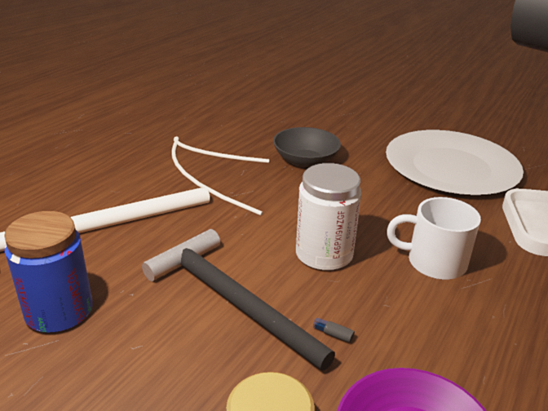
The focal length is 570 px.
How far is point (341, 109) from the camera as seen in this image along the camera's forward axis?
1241mm

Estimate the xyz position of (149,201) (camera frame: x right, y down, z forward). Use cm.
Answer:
(-18.6, -0.7, 86.5)

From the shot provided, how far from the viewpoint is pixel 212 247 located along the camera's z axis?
0.798m

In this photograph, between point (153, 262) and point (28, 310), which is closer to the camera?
point (28, 310)

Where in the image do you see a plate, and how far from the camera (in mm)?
(454,161), 1046 mm

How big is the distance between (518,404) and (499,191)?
16.79 inches

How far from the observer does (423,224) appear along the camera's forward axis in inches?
29.50

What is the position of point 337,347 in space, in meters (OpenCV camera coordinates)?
(0.073, 0.165, 0.661)

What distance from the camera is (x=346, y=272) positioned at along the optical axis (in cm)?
77.6

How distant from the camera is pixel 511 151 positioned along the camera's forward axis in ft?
3.606

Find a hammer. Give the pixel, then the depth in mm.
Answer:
[83, 223], 822 mm

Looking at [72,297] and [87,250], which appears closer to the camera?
[72,297]

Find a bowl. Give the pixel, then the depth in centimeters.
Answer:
[307,146], 107.0 centimeters

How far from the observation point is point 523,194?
0.934 metres

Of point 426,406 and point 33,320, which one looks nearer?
point 426,406

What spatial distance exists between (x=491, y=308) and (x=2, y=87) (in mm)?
1108

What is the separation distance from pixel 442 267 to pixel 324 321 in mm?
192

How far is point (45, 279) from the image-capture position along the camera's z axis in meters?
0.623

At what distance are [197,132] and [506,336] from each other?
685 mm

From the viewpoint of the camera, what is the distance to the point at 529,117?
48.77 inches
